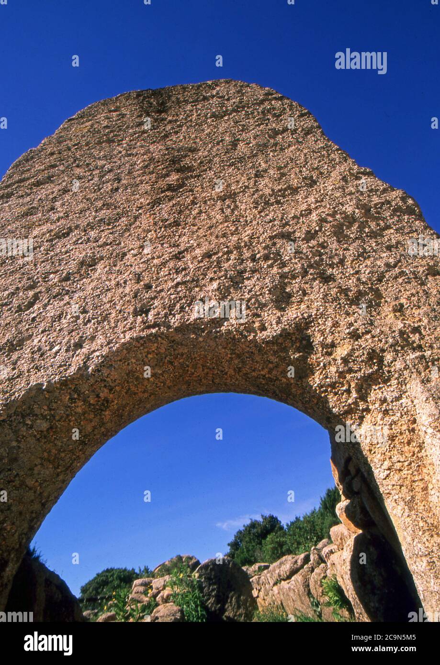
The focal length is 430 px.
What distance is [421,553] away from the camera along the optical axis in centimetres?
189

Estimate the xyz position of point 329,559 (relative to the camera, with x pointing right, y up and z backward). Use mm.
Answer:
(1358, -2820, -5355)

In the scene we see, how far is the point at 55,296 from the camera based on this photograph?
2.74 meters

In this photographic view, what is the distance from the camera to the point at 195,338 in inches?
96.5

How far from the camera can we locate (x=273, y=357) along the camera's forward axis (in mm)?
2420

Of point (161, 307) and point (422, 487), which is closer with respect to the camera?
point (422, 487)

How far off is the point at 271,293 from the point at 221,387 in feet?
2.41

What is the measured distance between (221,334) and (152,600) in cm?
775

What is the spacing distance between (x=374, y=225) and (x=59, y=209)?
229cm

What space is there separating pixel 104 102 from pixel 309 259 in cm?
275

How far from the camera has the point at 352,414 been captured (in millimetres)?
2248

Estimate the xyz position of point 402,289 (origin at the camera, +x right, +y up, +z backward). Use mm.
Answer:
(1073, 255, -2533)

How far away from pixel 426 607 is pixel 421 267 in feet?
5.90

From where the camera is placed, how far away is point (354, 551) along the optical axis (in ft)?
11.3

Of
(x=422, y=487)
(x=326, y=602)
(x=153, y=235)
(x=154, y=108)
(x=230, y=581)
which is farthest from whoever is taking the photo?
(x=230, y=581)

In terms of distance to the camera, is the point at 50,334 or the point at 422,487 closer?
the point at 422,487

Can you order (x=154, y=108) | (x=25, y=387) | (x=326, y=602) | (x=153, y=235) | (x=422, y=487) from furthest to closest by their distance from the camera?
(x=326, y=602) > (x=154, y=108) > (x=153, y=235) > (x=25, y=387) > (x=422, y=487)

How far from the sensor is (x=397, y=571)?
3129 millimetres

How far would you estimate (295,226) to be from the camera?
2848 mm

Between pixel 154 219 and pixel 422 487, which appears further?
pixel 154 219

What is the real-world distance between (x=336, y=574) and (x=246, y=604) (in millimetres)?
2880

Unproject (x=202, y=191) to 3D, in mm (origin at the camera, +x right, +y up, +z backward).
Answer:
(-127, 1036, -3164)

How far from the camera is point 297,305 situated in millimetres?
2479
